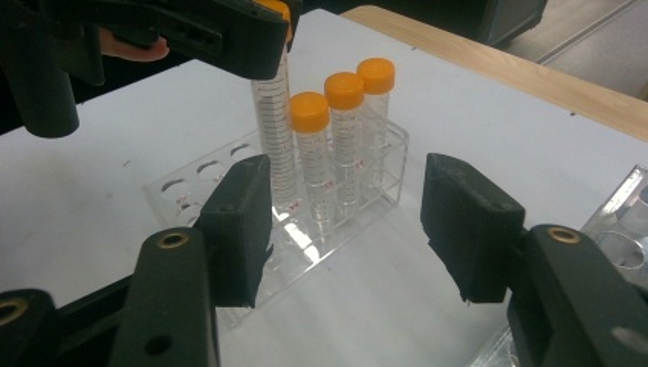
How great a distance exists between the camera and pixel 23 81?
6.11 inches

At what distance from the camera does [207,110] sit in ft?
1.233

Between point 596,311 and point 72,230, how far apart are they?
0.340 metres

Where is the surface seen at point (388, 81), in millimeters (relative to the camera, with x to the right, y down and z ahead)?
(35, -55, 179)

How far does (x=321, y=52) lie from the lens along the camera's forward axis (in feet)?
1.453

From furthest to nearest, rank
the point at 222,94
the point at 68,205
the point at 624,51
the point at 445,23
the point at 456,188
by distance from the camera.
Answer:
the point at 624,51, the point at 445,23, the point at 222,94, the point at 68,205, the point at 456,188

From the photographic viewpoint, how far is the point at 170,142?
1.124ft

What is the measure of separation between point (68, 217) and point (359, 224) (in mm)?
251

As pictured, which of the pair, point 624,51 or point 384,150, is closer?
point 384,150

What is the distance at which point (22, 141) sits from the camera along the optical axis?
36.2cm

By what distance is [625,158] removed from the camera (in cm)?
28.1

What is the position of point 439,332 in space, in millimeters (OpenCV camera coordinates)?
(70, 91, 201)

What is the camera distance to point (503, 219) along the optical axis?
7.5 cm

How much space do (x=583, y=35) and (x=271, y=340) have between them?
7.559 feet

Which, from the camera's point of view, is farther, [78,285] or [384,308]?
[78,285]

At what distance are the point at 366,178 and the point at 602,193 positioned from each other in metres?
0.194

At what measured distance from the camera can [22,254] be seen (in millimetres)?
264
